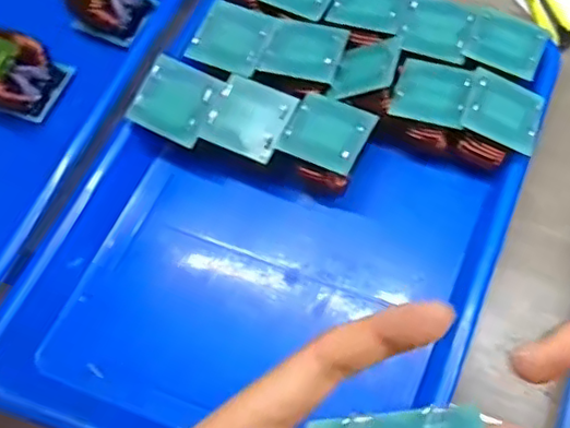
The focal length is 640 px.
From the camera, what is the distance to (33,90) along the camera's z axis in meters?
0.475

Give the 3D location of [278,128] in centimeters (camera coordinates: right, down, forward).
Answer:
(-0.2, -5.2, 39.6)

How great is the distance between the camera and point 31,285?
41.6cm

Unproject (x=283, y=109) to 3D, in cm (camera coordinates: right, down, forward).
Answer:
(0.1, -6.4, 39.9)

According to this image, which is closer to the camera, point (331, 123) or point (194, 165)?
point (331, 123)

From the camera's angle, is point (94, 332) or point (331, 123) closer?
point (331, 123)

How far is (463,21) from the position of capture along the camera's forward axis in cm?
39.6

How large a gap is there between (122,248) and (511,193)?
0.811 ft

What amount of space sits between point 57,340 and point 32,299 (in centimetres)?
3.0

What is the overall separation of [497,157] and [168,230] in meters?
0.222

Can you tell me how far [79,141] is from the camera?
446 mm

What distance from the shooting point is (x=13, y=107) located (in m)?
0.475

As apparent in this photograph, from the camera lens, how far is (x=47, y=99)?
486 mm

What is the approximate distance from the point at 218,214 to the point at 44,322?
0.123 m

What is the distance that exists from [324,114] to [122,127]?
0.433 ft

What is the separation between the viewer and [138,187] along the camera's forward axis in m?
0.450

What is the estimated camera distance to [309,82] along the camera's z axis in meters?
0.411

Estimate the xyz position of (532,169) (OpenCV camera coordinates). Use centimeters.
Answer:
(16.9, -3.0, 41.8)

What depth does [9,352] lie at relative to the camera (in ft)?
1.354

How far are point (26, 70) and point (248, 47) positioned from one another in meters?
0.147
